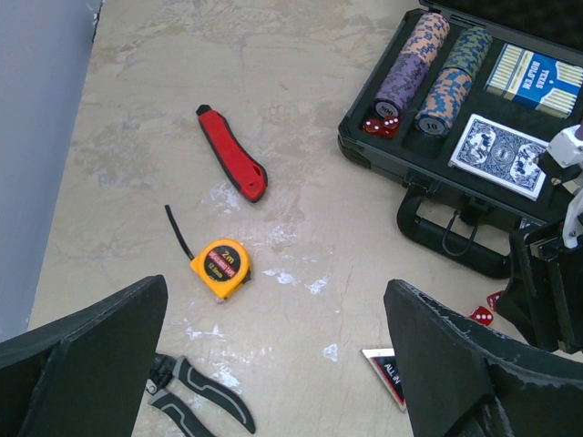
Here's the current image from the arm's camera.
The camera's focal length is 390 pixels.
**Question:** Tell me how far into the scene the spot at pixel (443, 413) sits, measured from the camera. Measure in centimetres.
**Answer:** 9.1

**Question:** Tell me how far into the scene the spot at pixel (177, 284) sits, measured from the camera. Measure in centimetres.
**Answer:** 44.2

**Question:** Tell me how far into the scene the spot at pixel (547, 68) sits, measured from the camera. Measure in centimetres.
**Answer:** 42.9

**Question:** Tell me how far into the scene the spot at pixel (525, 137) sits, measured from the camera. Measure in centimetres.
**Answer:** 40.3

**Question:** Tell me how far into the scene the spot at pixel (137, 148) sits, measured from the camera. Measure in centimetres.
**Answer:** 50.9

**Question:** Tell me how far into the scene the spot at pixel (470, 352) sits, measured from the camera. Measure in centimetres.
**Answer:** 7.9

